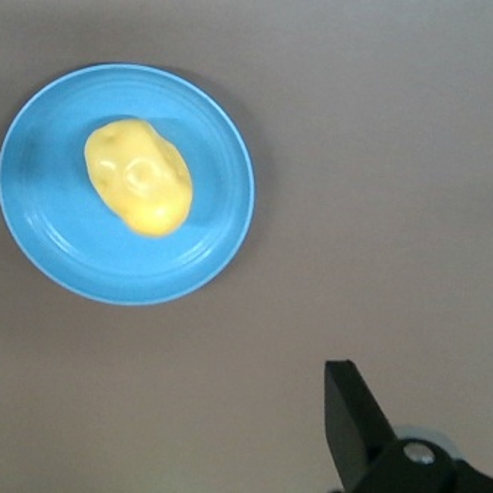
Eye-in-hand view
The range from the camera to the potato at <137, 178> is 16 in.
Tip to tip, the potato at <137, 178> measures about 4 in.
